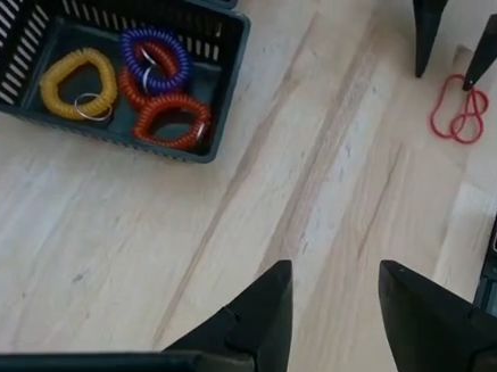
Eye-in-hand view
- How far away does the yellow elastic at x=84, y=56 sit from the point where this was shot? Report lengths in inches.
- I'd estimate 10.5 inches.
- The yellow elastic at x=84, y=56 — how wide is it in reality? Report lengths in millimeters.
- Something like 52 millimeters.
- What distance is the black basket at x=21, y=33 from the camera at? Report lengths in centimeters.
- Maybe 24.4 centimeters.
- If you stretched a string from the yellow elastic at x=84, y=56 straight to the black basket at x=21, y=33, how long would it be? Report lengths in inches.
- Estimated: 1.5 inches.
